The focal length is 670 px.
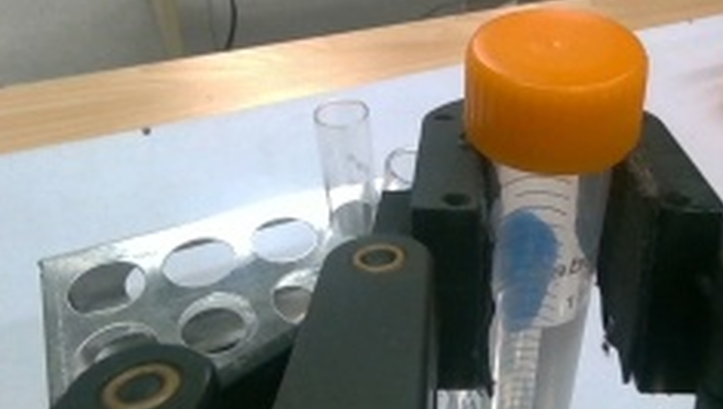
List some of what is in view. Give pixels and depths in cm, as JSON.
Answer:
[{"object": "orange cap", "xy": [555, 87], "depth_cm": 7.9}]

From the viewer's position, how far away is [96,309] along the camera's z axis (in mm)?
182

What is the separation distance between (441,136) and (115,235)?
238 mm

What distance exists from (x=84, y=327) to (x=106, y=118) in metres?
0.253

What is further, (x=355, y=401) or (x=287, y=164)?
(x=287, y=164)

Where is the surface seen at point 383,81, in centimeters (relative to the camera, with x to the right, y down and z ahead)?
(1.4, -7.5, 40.6)

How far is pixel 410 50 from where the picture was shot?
0.477 meters

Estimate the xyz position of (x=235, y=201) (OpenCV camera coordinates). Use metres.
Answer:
(-0.057, -0.002, 0.322)

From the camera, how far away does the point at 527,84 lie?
8.0 cm

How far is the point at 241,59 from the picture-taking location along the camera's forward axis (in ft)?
1.513

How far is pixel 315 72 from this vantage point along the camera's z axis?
0.452 meters

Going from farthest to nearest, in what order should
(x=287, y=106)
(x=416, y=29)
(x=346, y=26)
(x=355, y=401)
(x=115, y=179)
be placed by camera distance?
(x=346, y=26), (x=416, y=29), (x=287, y=106), (x=115, y=179), (x=355, y=401)

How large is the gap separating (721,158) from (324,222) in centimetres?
26.0

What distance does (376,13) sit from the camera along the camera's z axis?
1.970m

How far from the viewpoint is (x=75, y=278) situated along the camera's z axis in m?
0.190

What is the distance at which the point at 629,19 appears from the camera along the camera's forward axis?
1.718 ft

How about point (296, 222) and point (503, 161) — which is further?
point (296, 222)
